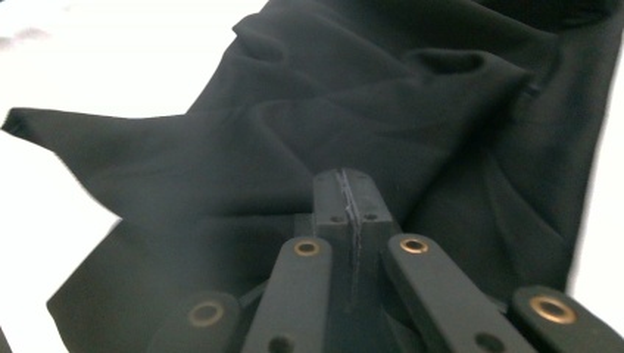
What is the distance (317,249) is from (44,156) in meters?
0.225

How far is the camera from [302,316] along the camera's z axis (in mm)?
53

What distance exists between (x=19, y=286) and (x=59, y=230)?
0.030 metres

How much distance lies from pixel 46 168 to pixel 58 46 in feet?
0.485

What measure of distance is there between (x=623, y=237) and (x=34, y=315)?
24.8 centimetres

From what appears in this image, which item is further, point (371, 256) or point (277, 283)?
point (371, 256)

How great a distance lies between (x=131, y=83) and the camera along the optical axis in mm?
236

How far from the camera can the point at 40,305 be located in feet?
0.469

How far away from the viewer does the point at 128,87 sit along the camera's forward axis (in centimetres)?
23.3

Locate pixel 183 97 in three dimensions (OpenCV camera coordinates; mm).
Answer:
(-87, -53, 217)

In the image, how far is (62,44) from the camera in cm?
28.2

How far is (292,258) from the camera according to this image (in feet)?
0.224

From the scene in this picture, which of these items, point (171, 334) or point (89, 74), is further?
point (89, 74)

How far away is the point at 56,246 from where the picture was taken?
16.8 centimetres

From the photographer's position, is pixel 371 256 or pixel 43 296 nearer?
pixel 371 256

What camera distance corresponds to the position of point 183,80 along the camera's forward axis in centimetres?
22.8

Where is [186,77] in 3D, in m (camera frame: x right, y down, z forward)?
(-0.090, -0.071, 0.229)
